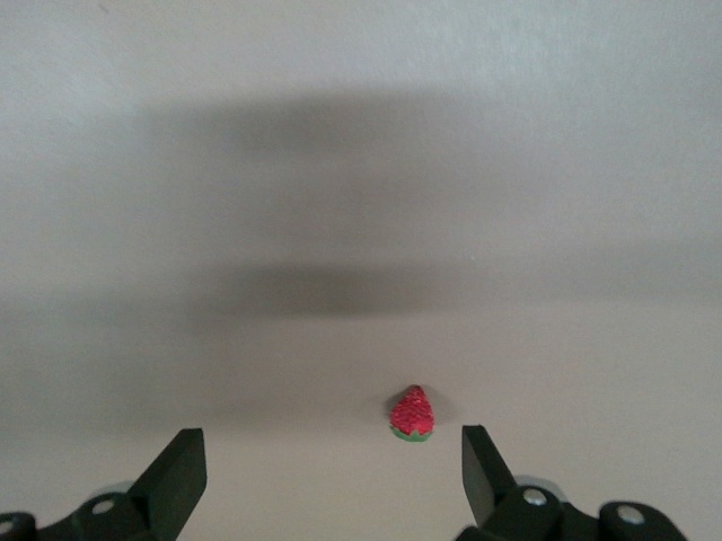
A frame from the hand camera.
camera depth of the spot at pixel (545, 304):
11 in
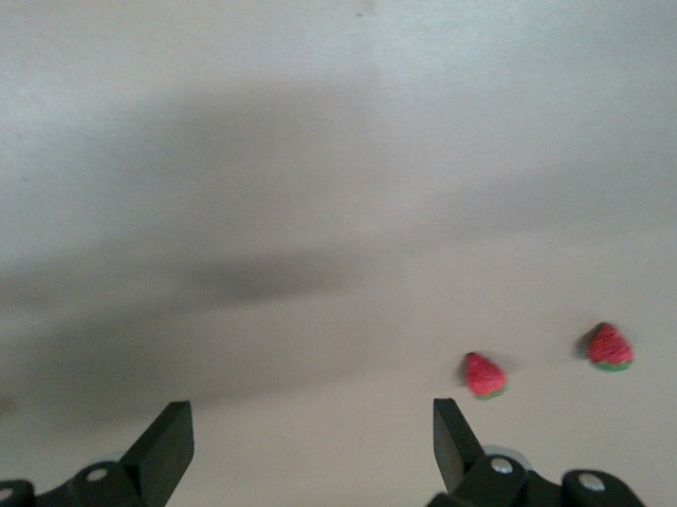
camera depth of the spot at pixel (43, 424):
14 in
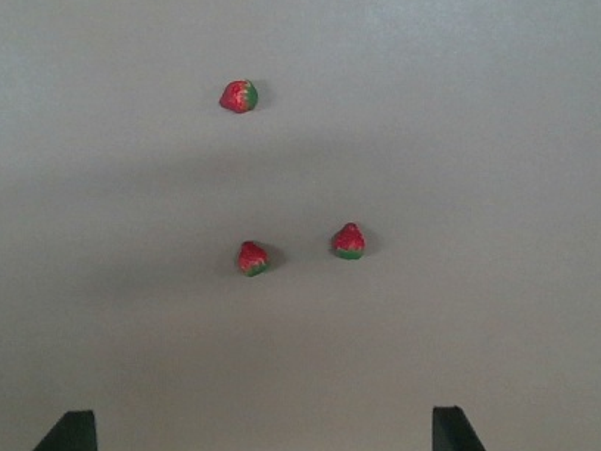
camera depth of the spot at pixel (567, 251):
23 in
